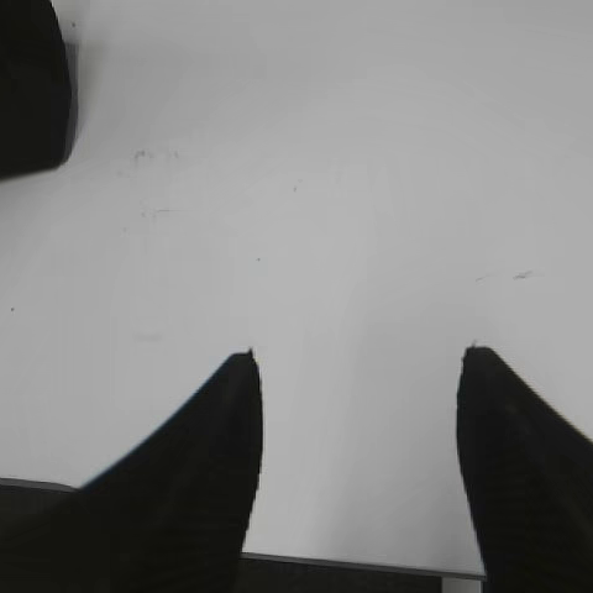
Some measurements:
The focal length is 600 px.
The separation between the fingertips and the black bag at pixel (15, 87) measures 41 cm.
